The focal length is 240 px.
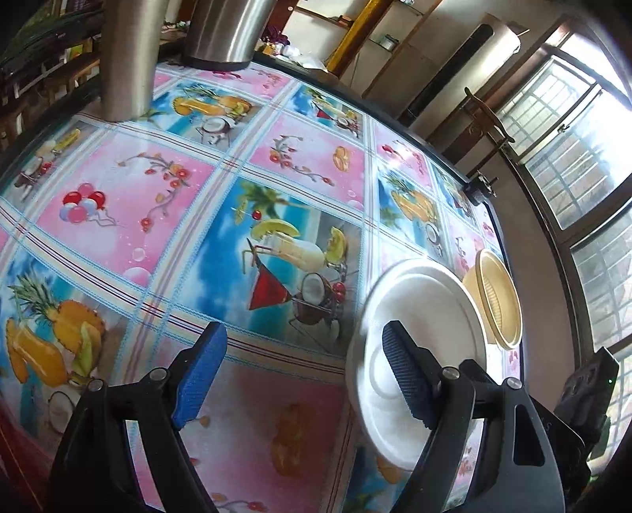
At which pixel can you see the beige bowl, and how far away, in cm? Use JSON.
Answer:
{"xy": [499, 299], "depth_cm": 28.4}

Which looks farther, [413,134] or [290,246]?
[413,134]

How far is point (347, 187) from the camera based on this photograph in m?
0.253

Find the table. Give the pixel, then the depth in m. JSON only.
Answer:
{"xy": [157, 189], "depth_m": 0.163}

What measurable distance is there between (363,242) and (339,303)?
0.235 feet

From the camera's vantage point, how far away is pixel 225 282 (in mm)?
156

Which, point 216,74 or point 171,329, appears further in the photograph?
point 216,74

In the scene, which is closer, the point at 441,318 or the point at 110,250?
the point at 110,250

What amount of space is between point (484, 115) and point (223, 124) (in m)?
1.594

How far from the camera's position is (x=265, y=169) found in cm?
21.7

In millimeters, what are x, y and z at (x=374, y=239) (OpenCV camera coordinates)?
(70, -19, 233)

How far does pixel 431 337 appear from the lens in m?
0.175

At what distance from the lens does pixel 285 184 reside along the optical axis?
218 millimetres

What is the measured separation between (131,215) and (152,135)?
0.320ft

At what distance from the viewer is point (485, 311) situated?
207 millimetres

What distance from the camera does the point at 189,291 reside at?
143 mm

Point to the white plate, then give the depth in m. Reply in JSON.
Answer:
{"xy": [418, 311], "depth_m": 0.172}

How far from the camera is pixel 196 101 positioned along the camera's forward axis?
22.7 cm

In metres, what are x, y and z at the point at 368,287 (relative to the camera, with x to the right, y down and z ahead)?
(0.055, 0.025, 0.203)

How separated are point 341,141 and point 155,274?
0.275m
